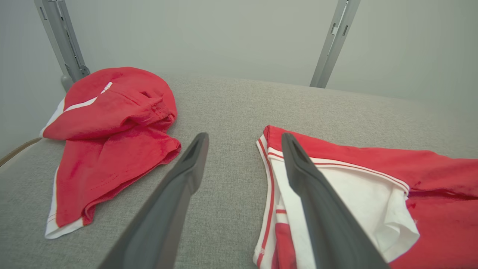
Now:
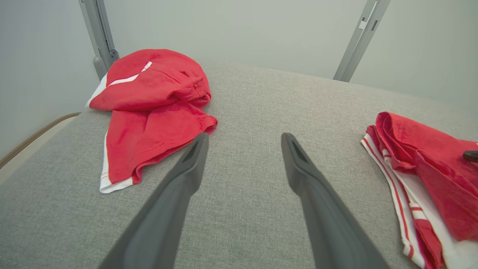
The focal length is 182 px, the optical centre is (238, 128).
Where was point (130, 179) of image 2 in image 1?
[80, 220]
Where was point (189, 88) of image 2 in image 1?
[146, 112]
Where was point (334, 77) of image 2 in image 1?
[310, 84]
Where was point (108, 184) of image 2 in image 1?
[55, 228]
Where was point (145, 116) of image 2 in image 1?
[101, 144]
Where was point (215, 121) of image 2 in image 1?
[178, 145]
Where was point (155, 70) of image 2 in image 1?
[114, 92]
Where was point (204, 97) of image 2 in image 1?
[167, 118]
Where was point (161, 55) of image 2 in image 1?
[124, 74]
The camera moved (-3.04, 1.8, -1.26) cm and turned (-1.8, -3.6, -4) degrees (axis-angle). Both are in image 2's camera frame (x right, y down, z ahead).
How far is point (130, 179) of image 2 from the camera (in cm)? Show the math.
Match in image 1: (80, 220)
Lens distortion: too large to triangulate
Depth: about 18.6 cm
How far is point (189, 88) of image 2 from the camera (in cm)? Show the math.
Match in image 1: (146, 112)
Lens distortion: small
Without the rotation = (146, 112) rotated by (1.8, 3.6, 4) degrees = (161, 101)
Shift in x = 161 - 189 = -28 px
Pixels from centre = 161 - 238 = -77 px
Depth = (focal length * move right - pixels from centre * move ahead) / shift = (182 * (-3.04) - (-77) * (-1.26)) / (-28) = (-553.28 - 97.02) / (-28) = -650.3 / (-28) = 23.2 cm
